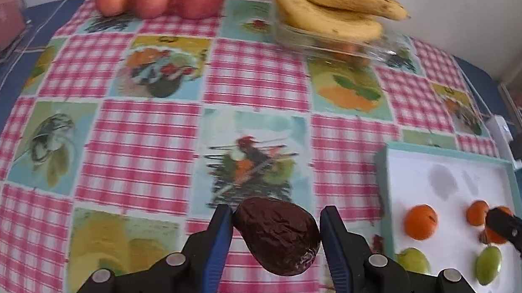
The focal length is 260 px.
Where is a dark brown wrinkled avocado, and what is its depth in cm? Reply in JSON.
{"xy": [278, 242], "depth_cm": 10.6}
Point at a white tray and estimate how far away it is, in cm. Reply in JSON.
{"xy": [389, 184], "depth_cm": 24.1}
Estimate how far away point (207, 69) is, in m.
0.304
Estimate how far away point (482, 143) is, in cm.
34.4
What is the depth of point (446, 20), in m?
0.420
